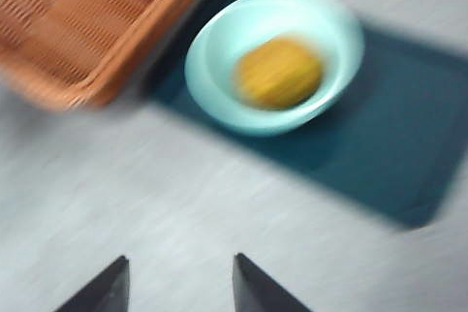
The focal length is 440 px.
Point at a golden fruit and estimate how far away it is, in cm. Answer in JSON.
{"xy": [278, 72], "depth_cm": 34.8}
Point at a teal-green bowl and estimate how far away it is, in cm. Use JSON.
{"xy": [210, 78], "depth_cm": 36.4}
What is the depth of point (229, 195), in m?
0.360
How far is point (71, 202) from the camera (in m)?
0.390
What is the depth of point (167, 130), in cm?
39.9
